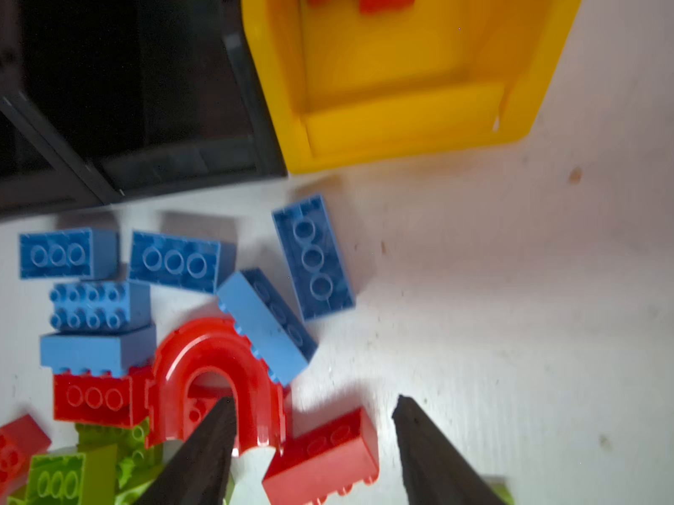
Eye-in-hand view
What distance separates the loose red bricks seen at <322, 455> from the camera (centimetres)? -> ~15.0 cm.
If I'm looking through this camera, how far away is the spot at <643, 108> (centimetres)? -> ~16.6 cm.
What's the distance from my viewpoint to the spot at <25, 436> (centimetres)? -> ~19.7 cm.
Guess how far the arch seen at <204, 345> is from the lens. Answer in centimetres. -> ~17.9 cm.
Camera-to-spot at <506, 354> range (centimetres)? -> ~17.2 cm.
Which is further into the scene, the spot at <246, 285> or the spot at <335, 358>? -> The spot at <335, 358>.
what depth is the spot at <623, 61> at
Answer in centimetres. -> ~16.7 cm.
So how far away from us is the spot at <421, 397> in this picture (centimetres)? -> ~17.6 cm.
